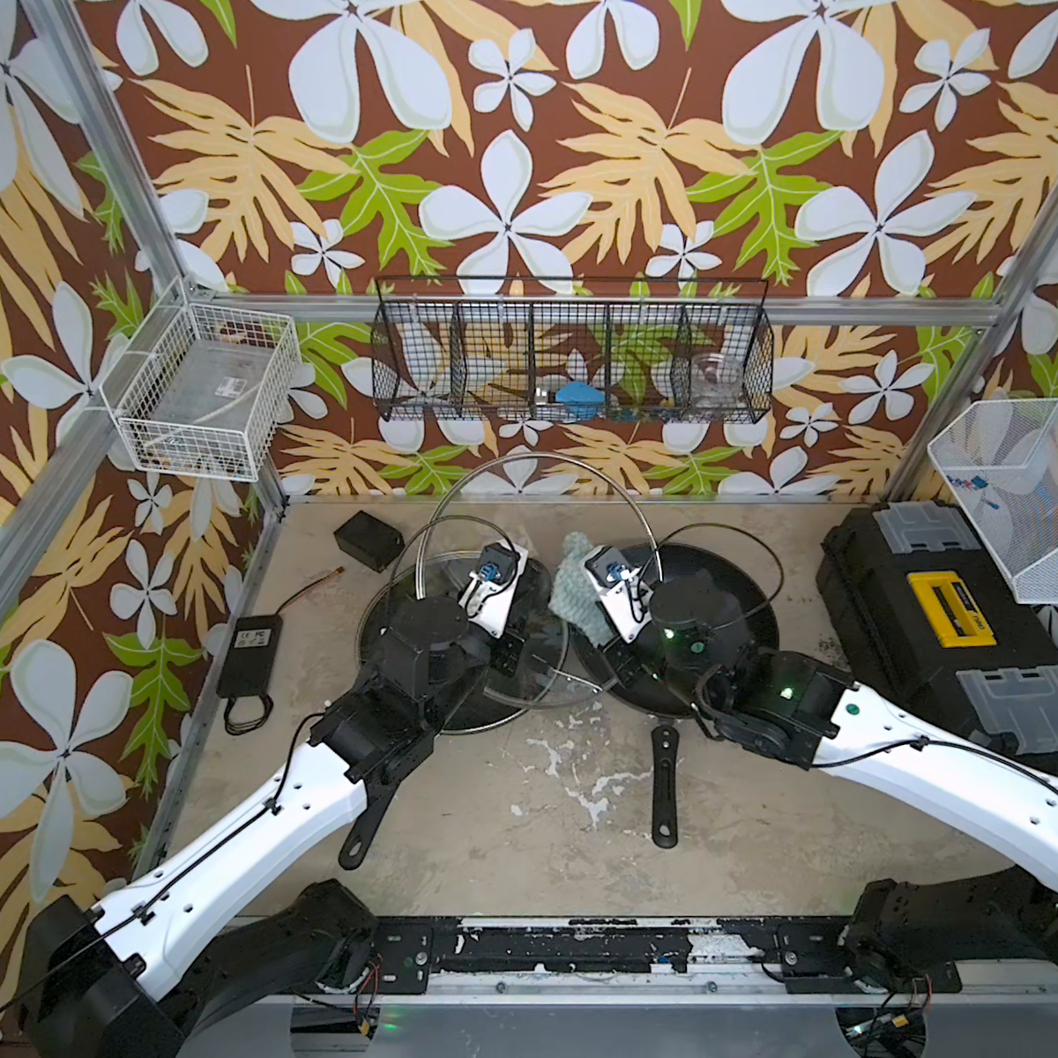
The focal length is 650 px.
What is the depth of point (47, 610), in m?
0.70
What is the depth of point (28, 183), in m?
0.68
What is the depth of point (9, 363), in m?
0.64
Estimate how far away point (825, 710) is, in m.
0.50
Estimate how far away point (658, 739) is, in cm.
84.5
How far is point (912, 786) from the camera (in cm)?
46.4
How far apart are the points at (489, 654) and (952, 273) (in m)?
0.87
